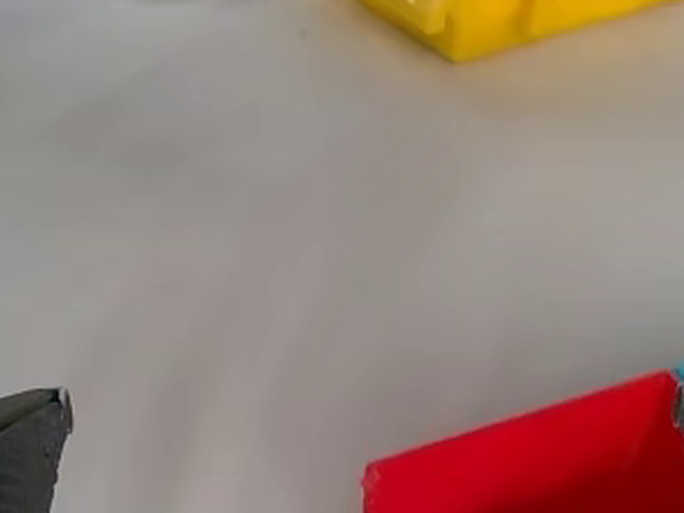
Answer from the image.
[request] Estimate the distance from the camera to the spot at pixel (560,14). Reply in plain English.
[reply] 396 millimetres from the camera.
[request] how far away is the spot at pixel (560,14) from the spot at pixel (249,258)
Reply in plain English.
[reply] Just about 195 millimetres.
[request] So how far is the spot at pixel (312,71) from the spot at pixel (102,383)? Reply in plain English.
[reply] Around 185 millimetres.
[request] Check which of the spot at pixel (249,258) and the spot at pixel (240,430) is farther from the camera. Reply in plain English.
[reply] The spot at pixel (249,258) lies farther out.
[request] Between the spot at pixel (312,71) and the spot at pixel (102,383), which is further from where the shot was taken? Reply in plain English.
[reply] The spot at pixel (312,71) is further away.
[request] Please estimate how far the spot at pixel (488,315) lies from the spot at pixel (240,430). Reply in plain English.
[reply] I'd say 84 millimetres.
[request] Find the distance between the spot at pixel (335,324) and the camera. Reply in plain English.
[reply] Approximately 264 millimetres.
